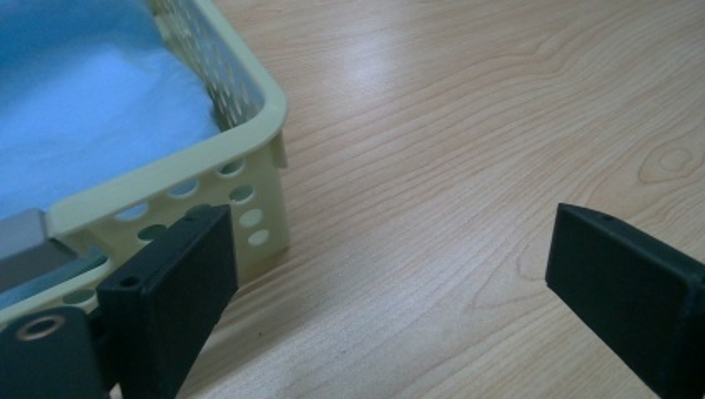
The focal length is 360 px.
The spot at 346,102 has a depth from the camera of 237 millimetres.
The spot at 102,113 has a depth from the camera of 179 millimetres.
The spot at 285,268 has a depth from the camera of 166 millimetres.
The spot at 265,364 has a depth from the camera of 141 millimetres.
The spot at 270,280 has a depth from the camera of 163 millimetres.
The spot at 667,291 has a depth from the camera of 63 millimetres.
